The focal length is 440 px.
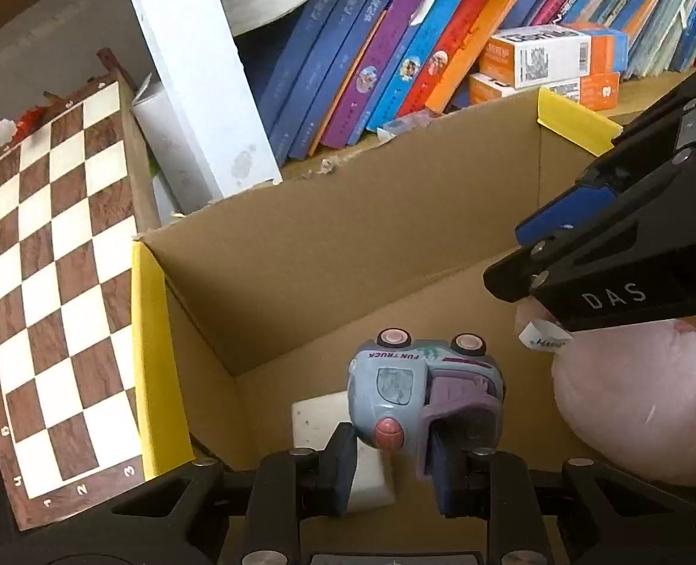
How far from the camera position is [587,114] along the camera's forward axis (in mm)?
201

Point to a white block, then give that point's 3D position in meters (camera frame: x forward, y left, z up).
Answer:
[317, 419], at (0.206, 0.015, -0.065)

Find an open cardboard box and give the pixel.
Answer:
(335, 237)

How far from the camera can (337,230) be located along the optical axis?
0.24 metres

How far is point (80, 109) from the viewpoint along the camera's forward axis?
0.27 metres

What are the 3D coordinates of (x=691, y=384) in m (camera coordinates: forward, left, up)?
(0.129, -0.131, -0.036)

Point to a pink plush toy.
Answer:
(650, 403)

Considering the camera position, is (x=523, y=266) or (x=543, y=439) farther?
(x=543, y=439)

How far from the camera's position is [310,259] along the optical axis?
23.9 centimetres

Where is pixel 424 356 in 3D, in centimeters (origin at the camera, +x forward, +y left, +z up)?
(15.6, -2.7, -2.6)

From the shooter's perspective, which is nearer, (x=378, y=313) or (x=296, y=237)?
(x=296, y=237)

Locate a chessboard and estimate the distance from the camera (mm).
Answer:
(51,282), 227 mm

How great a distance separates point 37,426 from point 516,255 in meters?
0.27

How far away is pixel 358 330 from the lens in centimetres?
27.5

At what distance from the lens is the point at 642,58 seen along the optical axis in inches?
15.51

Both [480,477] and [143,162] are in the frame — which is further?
[143,162]

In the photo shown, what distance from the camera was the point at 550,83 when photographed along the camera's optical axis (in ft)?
1.08

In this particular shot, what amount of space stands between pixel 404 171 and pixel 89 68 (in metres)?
0.43

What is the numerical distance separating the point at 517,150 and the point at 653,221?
182mm

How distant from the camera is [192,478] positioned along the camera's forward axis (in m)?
0.08

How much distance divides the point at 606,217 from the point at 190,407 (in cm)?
15.7
